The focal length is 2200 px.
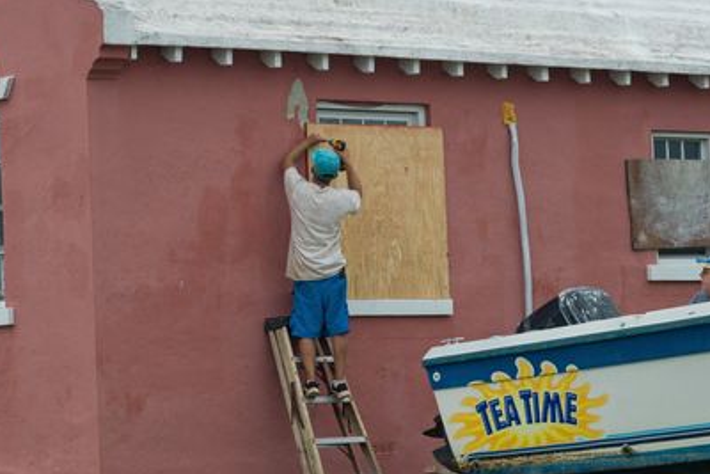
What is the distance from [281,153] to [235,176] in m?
0.41

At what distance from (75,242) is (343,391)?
87.6 inches

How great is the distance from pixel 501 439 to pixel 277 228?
2824 mm

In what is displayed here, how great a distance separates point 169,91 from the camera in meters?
16.3

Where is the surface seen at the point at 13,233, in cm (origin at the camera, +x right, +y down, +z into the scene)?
(-257, -3, 1669)

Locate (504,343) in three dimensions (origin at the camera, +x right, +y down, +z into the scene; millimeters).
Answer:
(990, 704, 14483)

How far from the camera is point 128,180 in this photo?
1608 centimetres

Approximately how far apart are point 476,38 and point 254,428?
11.8 ft

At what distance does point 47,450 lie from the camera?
16.2 meters

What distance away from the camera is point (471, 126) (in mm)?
17351

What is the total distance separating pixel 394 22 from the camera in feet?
56.6

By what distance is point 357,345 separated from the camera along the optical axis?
16.7 m

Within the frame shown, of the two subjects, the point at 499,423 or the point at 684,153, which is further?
the point at 684,153

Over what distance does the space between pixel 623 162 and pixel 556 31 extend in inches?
47.6

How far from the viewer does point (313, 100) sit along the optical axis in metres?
16.8

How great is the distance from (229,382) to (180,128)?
1.91 metres

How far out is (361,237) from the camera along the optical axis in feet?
55.1

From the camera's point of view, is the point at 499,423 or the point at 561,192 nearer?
the point at 499,423

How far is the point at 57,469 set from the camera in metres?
16.1

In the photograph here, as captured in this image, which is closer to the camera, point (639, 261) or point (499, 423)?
point (499, 423)

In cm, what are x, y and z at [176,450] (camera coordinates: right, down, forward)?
(-130, 155, 1606)
